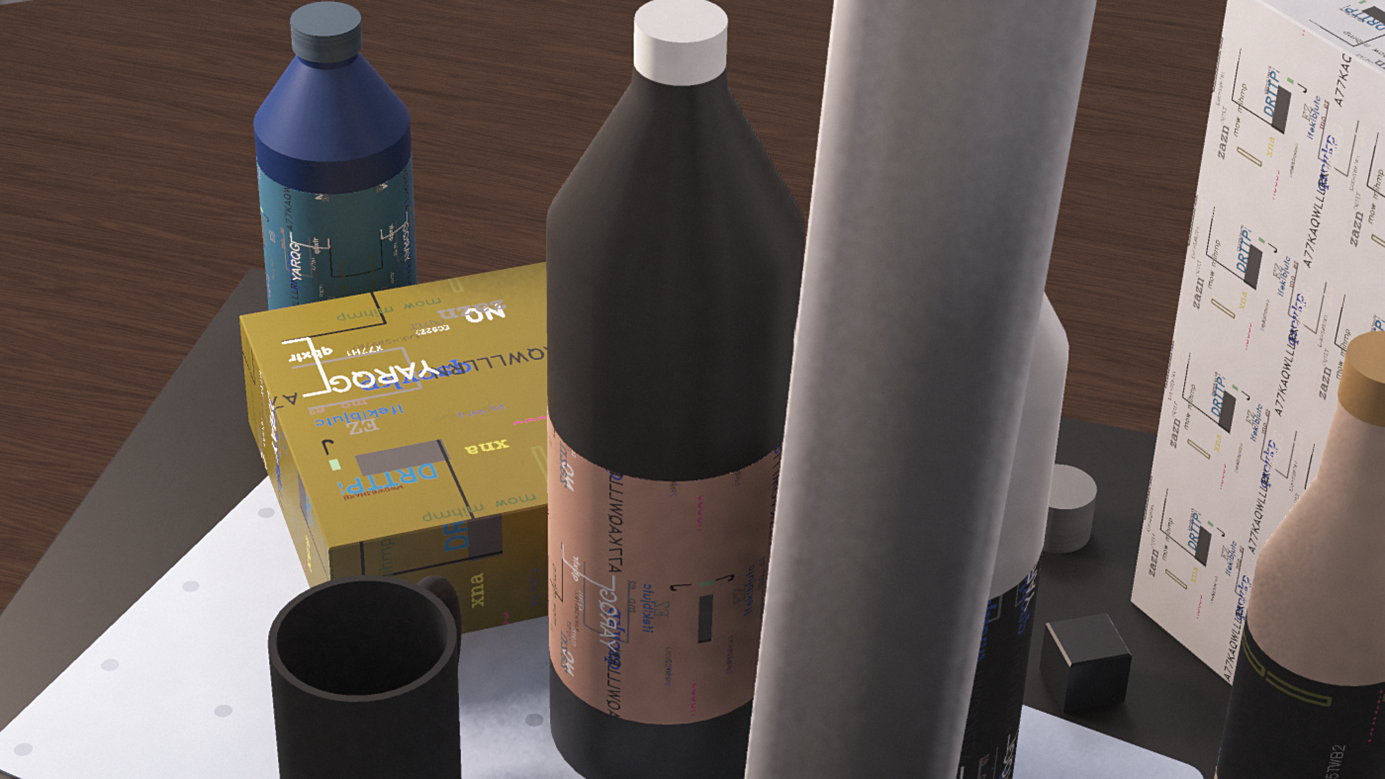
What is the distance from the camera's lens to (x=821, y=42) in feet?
11.011

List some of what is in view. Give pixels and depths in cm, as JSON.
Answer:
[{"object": "bottle", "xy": [666, 413], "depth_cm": 92.8}]

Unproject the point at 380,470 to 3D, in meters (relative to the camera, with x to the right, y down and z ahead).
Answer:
(-0.125, 0.032, 1.099)

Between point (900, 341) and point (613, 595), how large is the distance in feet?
1.524

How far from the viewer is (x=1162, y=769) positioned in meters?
1.059

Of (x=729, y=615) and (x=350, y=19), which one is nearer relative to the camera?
(x=729, y=615)

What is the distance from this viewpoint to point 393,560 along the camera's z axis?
1.074 meters

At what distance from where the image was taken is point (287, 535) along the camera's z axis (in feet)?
3.796

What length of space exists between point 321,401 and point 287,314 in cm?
6.5

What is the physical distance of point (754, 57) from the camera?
10.898ft

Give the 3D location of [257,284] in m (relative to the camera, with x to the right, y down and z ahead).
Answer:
(-0.206, -0.050, 1.305)

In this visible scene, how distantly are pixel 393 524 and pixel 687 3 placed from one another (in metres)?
0.276

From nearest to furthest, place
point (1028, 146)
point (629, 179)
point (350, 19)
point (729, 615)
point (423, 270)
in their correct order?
point (1028, 146) → point (629, 179) → point (729, 615) → point (350, 19) → point (423, 270)

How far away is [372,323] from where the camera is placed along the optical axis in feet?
3.868

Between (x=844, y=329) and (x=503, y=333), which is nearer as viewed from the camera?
(x=844, y=329)

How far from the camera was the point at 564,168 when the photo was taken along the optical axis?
3.113m

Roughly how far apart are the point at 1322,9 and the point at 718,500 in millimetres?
269

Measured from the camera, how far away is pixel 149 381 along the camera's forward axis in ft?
9.106
